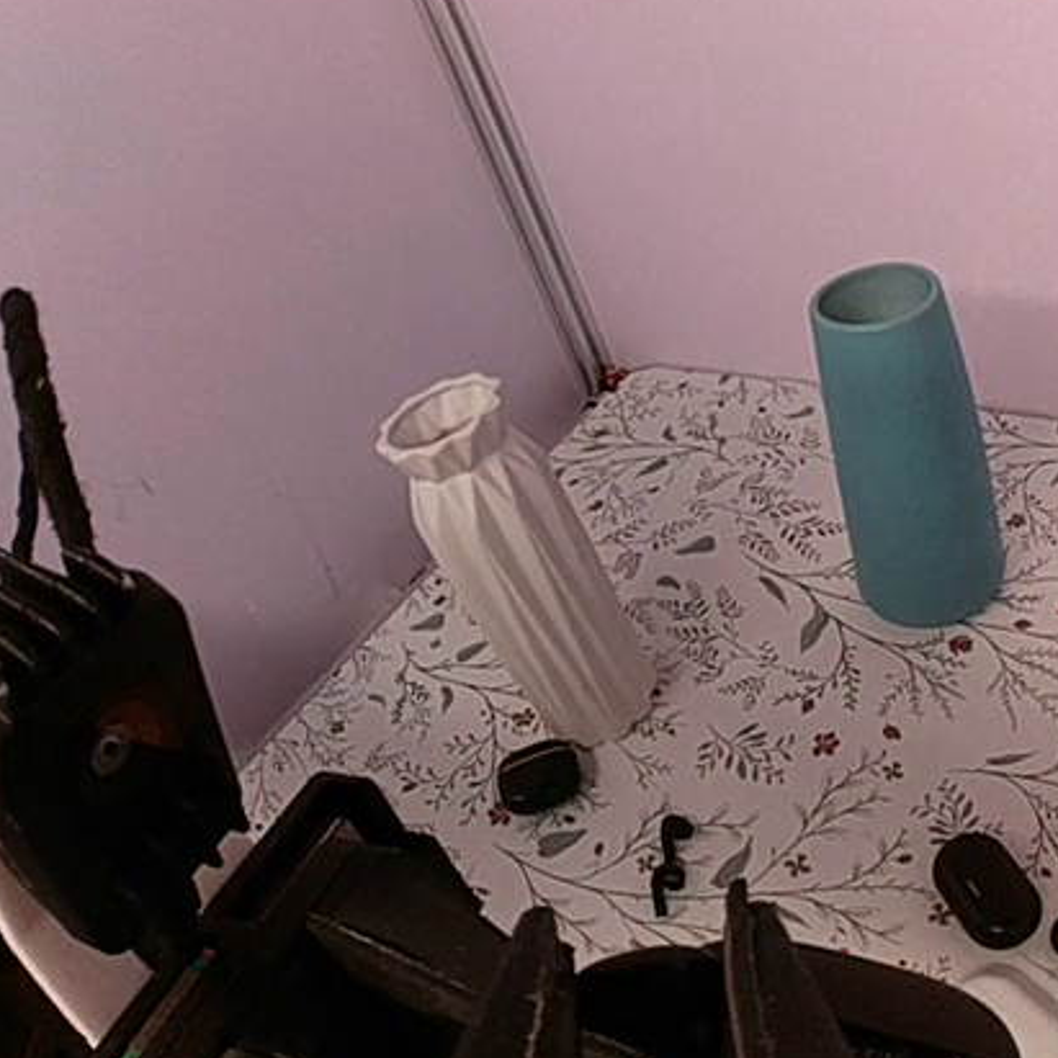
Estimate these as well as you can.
Centring the teal vase near (x=920, y=503) horizontally in the photo means moving it to the left.
In this photo, the way the teal vase near (x=920, y=503) must go, left or right, to reach the white ribbed vase near (x=500, y=529) is left.
